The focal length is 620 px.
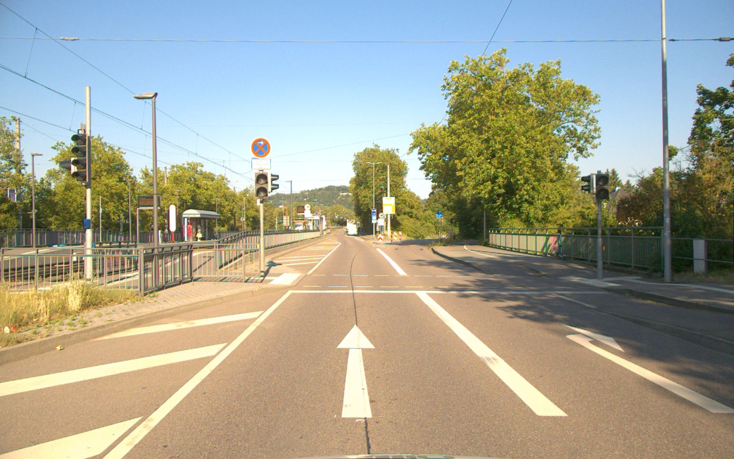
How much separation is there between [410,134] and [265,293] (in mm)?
37778

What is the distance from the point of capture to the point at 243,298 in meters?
13.7

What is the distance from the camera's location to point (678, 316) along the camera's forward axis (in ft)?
34.6

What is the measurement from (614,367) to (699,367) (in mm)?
981

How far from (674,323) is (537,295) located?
17.1ft

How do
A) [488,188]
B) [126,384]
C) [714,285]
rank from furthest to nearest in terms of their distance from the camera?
1. [488,188]
2. [714,285]
3. [126,384]

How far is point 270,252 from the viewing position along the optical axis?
32.8 m

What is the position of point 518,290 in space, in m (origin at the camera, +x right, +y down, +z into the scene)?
(3.77, 1.59, 16.00)

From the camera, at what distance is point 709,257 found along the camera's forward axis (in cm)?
1691

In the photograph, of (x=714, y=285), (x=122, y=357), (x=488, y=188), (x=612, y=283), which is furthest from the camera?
(x=488, y=188)

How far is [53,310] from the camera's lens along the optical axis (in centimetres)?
927

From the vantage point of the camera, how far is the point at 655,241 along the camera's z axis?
18.8m

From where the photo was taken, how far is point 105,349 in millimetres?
7813

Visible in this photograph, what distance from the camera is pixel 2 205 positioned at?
176 feet

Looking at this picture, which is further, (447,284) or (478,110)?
(478,110)

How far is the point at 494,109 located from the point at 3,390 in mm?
42996

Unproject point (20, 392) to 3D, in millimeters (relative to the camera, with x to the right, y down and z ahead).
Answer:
(-3273, 1471, 5725)

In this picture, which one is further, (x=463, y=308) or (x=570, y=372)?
(x=463, y=308)

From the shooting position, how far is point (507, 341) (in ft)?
28.3

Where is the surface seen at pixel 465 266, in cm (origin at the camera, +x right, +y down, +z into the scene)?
(387, 163, 2586)

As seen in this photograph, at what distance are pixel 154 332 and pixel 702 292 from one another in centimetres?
1121

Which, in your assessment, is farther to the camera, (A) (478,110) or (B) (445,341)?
(A) (478,110)

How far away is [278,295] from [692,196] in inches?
476
